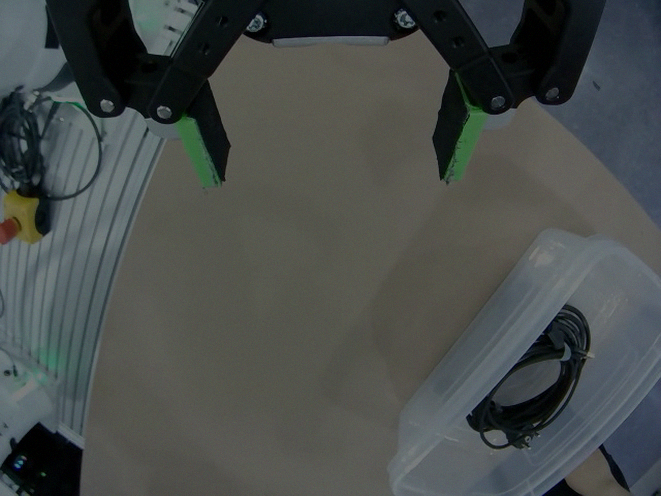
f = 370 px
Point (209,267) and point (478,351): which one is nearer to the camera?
Point (478,351)
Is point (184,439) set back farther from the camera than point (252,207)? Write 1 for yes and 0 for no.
1
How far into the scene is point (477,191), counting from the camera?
Approx. 34.1 centimeters
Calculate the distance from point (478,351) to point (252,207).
Approx. 26.0 centimeters
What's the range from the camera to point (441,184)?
Approx. 34.1 centimeters
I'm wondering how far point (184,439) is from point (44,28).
Approx. 56.3 centimeters
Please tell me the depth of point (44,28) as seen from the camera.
Approx. 25.2 centimeters
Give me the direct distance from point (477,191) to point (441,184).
Approx. 3.7 centimeters
